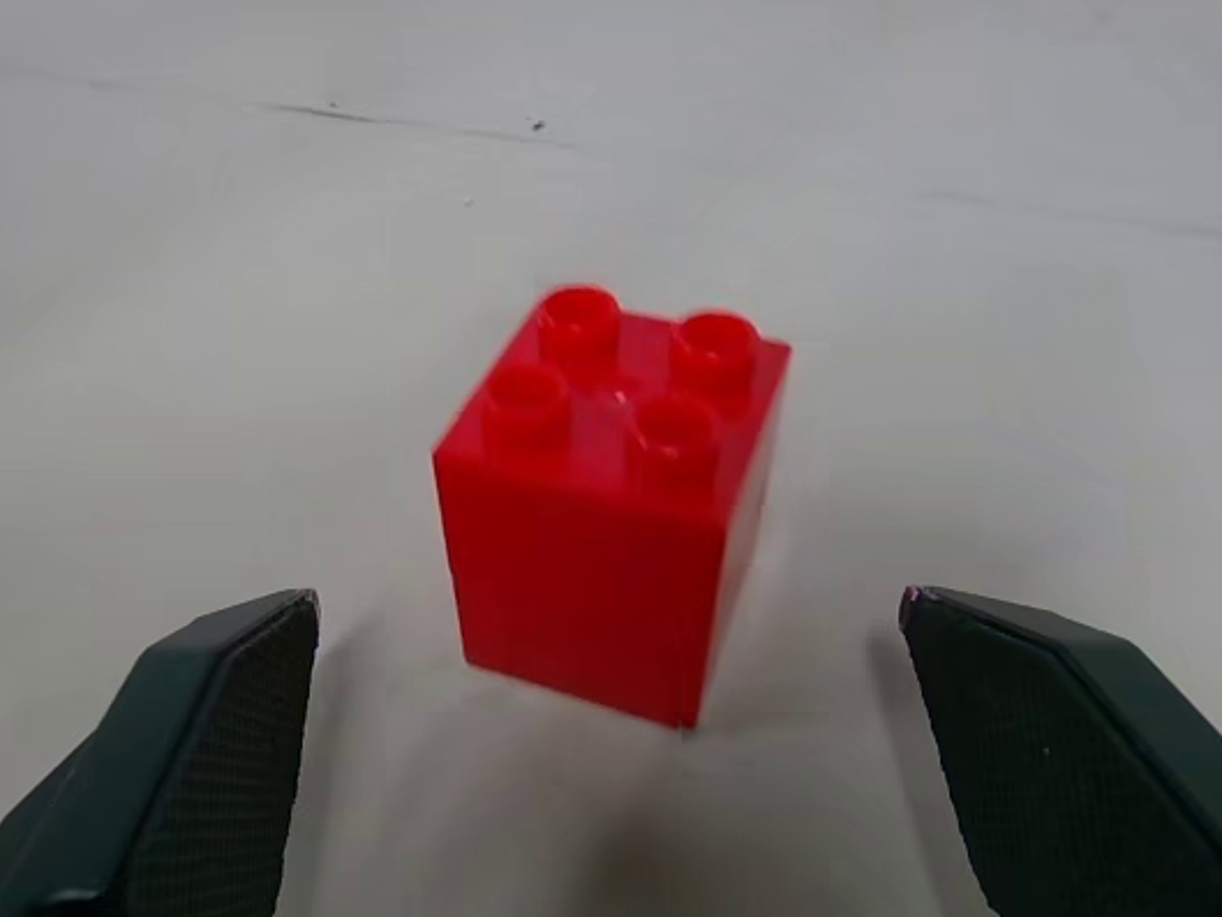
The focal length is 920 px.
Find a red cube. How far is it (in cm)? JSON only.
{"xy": [615, 504], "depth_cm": 8.8}
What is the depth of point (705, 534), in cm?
8.6
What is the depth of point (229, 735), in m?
0.07
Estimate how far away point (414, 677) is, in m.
0.11
